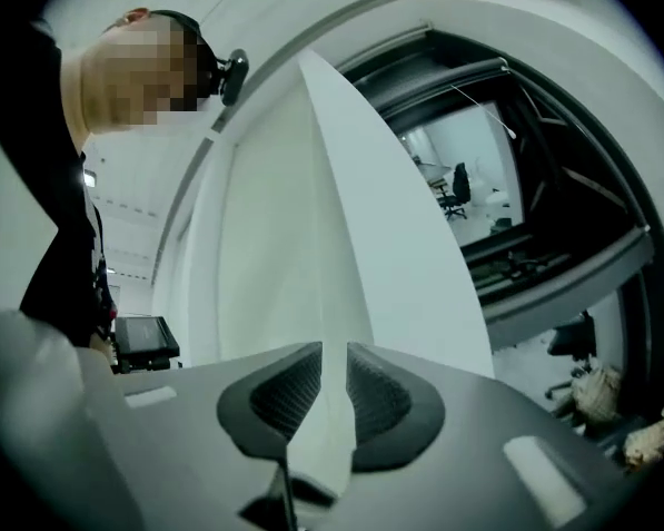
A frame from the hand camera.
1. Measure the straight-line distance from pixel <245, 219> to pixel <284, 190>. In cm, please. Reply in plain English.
About 23.1cm apart.
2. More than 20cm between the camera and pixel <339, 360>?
Yes.
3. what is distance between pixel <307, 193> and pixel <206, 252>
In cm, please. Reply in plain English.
Approximately 61.8cm.
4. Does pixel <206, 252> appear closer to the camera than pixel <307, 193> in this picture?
No.
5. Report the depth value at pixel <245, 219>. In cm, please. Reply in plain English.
That's 60.1cm.
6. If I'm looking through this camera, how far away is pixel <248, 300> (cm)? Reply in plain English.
Approximately 48.2cm.
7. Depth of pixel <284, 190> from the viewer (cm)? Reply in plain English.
The depth is 48.1cm.
